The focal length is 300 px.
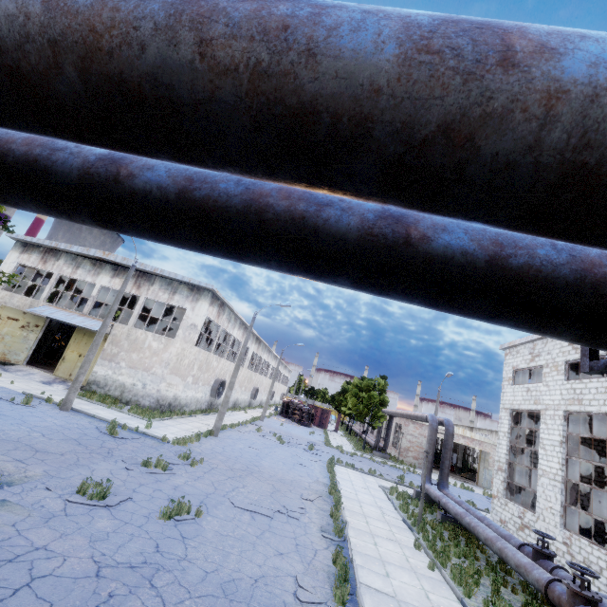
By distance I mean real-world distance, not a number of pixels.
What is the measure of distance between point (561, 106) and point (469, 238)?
3.13ft

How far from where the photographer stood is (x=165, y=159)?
1.29 m

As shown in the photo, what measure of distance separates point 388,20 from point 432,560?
13.6 m

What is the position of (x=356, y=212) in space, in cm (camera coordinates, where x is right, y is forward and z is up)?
(31, 178, 53)

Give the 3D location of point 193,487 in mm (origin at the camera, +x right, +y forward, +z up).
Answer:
(-3945, 10836, -6586)

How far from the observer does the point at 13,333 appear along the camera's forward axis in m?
22.9

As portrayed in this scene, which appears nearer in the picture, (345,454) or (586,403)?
(586,403)

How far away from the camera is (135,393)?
2217cm

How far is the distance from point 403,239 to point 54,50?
1.64 m

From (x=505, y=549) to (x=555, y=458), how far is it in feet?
23.3

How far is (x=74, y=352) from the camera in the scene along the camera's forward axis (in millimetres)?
23359

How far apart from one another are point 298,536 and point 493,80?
1177 centimetres

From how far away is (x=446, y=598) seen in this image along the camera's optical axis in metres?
8.39

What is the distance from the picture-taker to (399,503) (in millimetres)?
15812

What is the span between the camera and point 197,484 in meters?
11.3

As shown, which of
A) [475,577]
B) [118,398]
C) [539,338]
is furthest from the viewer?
[118,398]

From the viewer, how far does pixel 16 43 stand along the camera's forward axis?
40.5 inches

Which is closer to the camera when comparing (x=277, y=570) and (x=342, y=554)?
(x=277, y=570)

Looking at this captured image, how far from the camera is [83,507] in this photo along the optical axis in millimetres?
7633

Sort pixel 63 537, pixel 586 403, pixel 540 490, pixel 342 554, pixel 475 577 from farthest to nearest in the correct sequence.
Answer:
pixel 540 490 → pixel 586 403 → pixel 475 577 → pixel 342 554 → pixel 63 537

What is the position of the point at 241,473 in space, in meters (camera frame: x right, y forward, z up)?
(-2.88, 14.07, -7.89)

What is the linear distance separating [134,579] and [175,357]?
18278 mm

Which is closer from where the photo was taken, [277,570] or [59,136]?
[59,136]
